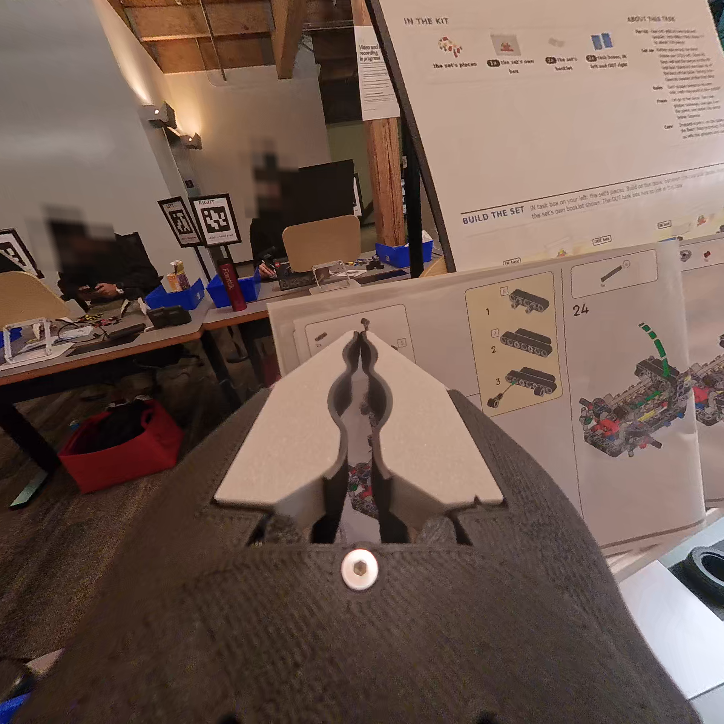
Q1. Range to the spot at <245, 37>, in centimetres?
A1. 492.0 cm.

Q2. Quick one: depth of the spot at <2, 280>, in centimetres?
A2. 113.6 cm.

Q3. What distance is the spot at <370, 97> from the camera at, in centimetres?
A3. 193.8 cm.

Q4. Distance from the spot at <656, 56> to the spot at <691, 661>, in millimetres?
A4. 490 mm.

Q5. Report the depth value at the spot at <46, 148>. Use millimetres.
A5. 2973 mm.

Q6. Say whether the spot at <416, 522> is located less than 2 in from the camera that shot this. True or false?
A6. False.

